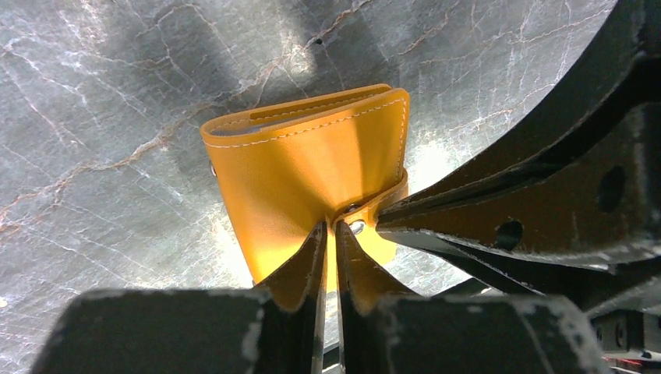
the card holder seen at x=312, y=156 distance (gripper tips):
0.04 metres
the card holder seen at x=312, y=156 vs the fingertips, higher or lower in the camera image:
higher
